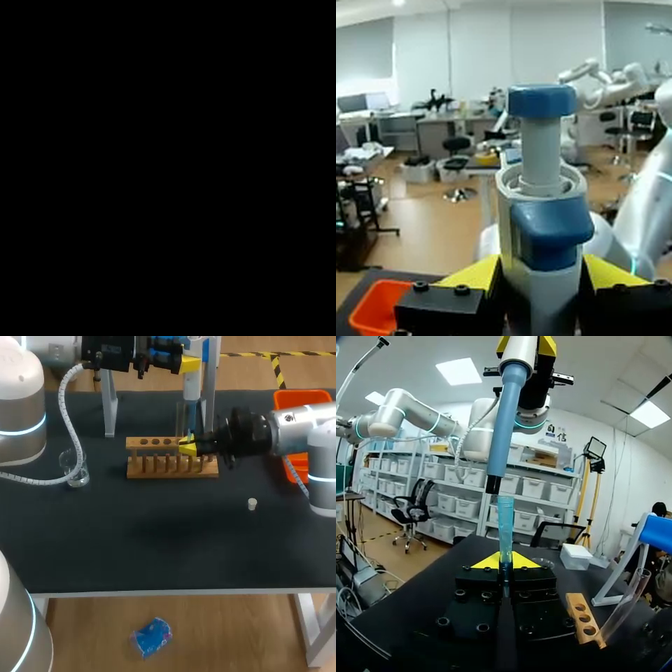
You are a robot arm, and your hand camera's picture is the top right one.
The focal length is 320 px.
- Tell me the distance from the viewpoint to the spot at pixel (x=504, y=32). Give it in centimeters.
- 487.1 cm
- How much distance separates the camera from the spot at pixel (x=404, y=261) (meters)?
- 2.187 m
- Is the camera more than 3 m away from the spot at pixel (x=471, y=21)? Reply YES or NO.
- YES
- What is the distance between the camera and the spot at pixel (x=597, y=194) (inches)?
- 126.2 in
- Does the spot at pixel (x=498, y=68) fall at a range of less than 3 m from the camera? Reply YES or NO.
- NO
